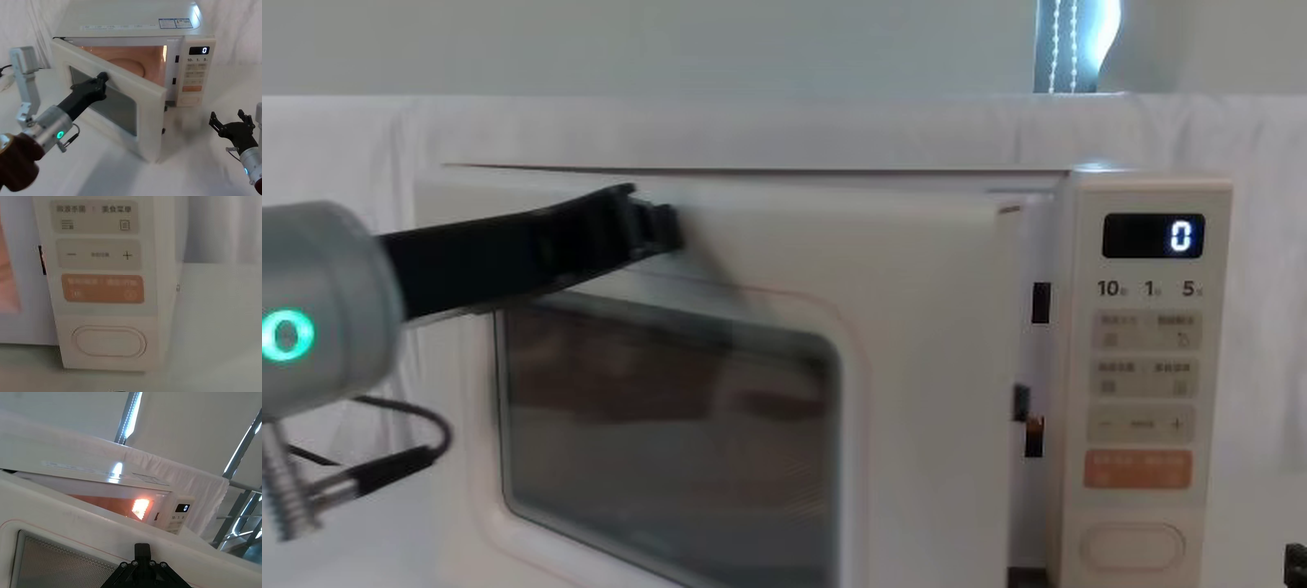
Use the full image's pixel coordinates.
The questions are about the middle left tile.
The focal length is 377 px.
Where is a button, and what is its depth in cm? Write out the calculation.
Location: (109, 342)
Edges: (72, 339), (146, 344)
Size in the image = √((146 − 72)² + (344 − 339)²) = 74 px
True size ≈ 5.7 cm
Depth = focal length × true size / size in the image = 377 × 5.7 / 74 = 29.0 cm
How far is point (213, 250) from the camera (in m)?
0.601
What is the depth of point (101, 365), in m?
0.302
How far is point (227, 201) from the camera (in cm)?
56.7
